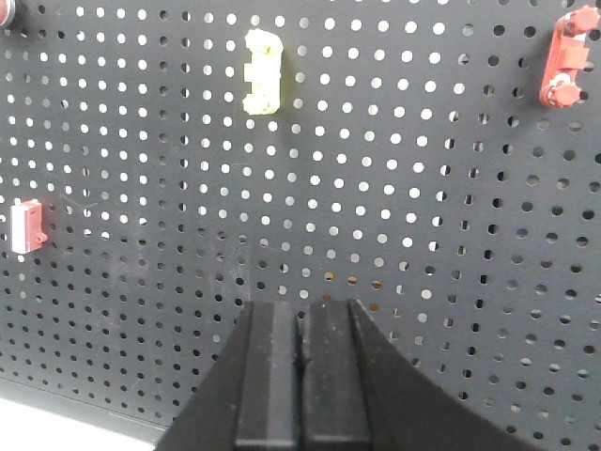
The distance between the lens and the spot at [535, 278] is 289 millimeters.
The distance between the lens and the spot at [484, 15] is 267 millimeters.
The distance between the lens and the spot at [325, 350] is 91 millimeters.
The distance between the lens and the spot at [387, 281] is 312 millimeters.
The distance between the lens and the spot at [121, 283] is 368 millimeters.
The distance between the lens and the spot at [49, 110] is 355 millimeters.
